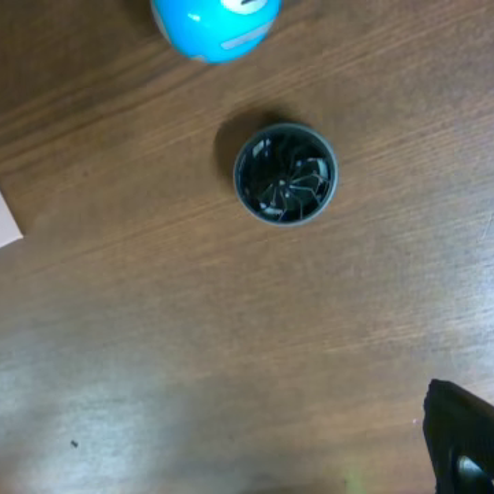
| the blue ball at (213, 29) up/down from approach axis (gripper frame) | up 7.6 centimeters |
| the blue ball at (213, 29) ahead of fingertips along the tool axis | 14.3 centimeters |
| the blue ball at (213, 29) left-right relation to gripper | right |
